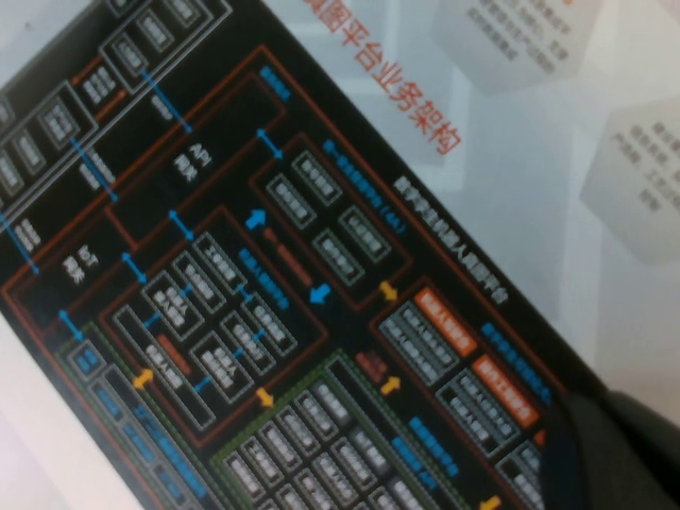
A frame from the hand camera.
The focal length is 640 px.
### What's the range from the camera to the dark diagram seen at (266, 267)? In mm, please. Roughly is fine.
147

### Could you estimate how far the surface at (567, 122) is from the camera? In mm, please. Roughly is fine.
136

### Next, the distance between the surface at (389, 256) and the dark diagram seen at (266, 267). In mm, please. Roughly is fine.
28

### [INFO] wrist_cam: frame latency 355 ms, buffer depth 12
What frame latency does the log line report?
355 ms

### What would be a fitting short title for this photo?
Tilted view of a printed diagram

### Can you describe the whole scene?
A dark diagram with outlined boxes, coloured arrows and Chinese labels is printed on a pale surface and appears tilted in the frame. Red Chinese lettering and pale grey hexagons with text sit beside it. A dark, blurry object pokes in at the lower right corner.

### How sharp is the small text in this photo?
Blurry and mostly unreadable

